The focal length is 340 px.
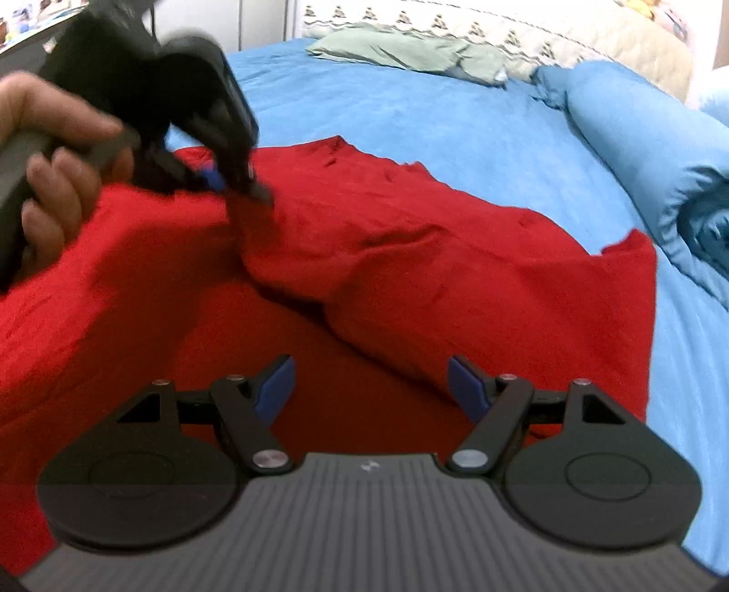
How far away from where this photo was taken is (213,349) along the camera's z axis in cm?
15.5

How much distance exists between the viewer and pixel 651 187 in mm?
293

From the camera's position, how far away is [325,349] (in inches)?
6.51

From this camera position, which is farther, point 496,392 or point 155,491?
point 496,392

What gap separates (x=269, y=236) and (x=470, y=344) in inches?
4.79

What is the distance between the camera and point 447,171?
342 millimetres

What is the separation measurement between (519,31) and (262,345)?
1430 mm

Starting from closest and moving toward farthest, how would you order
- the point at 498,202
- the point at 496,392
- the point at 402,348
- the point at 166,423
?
the point at 166,423 < the point at 496,392 < the point at 402,348 < the point at 498,202

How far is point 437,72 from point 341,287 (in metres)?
0.96

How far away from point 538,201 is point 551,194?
0.122 ft

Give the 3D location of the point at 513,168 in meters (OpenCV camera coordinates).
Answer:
(0.176, -0.152, 0.374)

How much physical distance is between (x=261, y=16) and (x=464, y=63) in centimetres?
111.9

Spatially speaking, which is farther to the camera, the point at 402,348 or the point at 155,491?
the point at 402,348

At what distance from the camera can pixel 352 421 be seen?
0.471ft

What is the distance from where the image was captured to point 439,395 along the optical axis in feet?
0.51

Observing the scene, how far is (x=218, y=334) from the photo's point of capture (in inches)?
6.35

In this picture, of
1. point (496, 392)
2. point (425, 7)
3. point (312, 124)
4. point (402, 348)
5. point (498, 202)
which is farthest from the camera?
point (425, 7)

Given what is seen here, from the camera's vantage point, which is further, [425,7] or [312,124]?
[425,7]

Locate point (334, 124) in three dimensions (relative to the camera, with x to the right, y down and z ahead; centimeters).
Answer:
(-5.1, -23.2, 42.7)

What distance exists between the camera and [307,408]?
0.14 meters

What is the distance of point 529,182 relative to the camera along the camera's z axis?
35.2cm

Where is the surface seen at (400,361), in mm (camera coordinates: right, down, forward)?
(14, 33, 156)

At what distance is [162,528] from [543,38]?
1.50 metres
